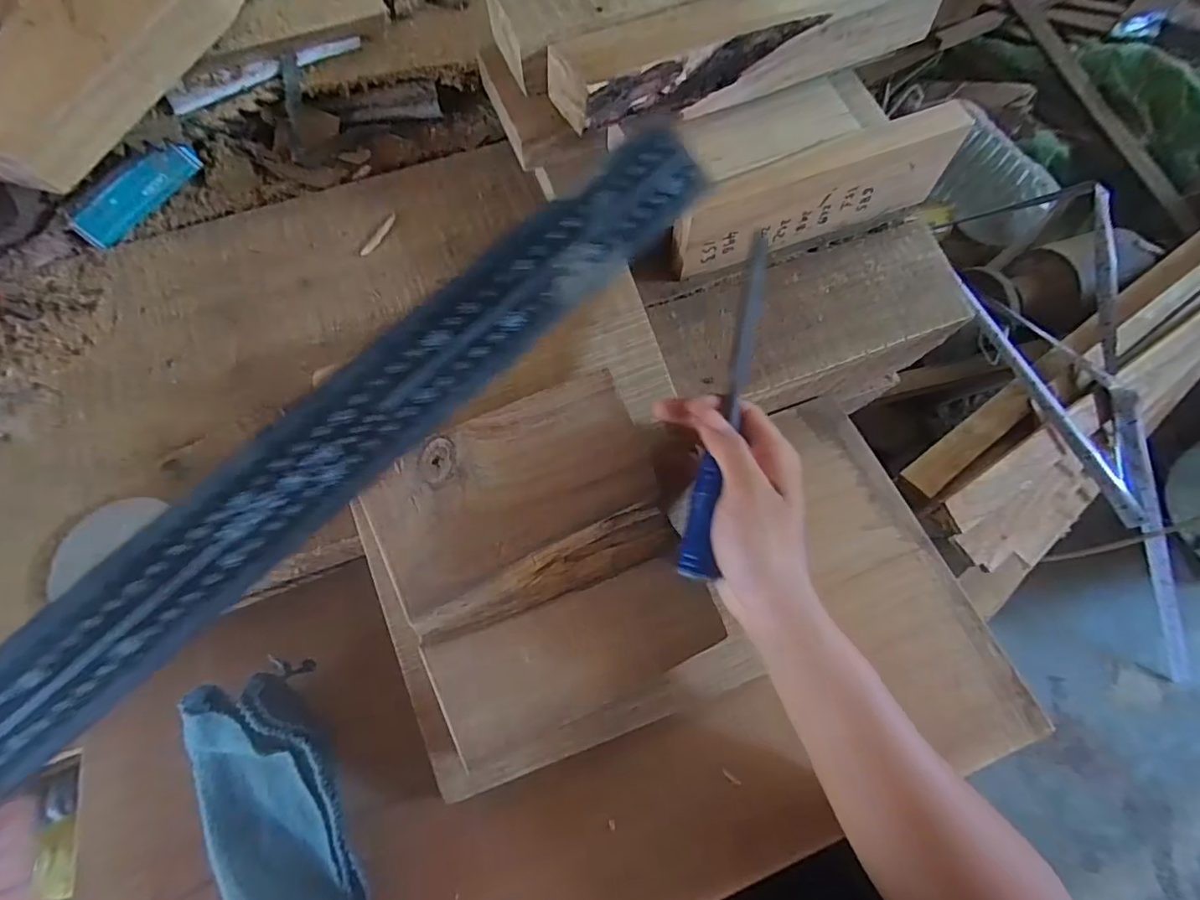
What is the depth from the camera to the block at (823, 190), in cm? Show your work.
Edge pixels: (674, 238), (965, 138)
Physical size across the view ≈ 24.0 cm
Size in the image = √((965 − 674)² + (238 − 138)²) = 308 px
Focal length ≈ 540 px
Depth = focal length × physical size ÷ size in the image = 540 × 24.0 ÷ 308 = 42.1 cm
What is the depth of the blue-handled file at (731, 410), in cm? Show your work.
Edge pixels: (756, 234), (701, 580)
Physical size across the view ≈ 21.4 cm
Size in the image = √((756 − 701)² + (580 − 234)²) = 350 px
Depth = focal length × physical size ÷ size in the image = 540 × 21.4 ÷ 350 = 33.0 cm
